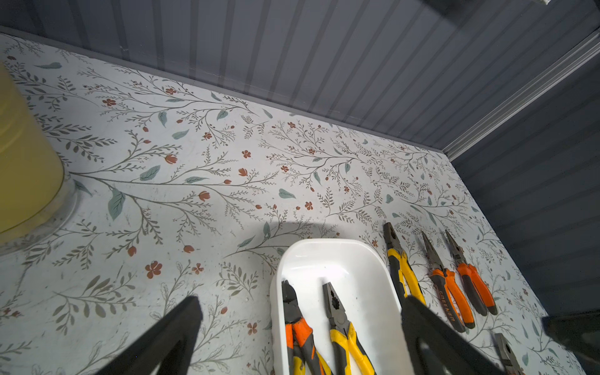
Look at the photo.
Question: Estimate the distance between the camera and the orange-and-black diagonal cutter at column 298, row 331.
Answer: 0.234 m, roughly.

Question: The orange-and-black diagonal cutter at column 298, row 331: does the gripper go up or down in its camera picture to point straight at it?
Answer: It's down.

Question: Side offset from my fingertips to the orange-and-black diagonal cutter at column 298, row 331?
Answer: Maybe 0.001 m to the left.

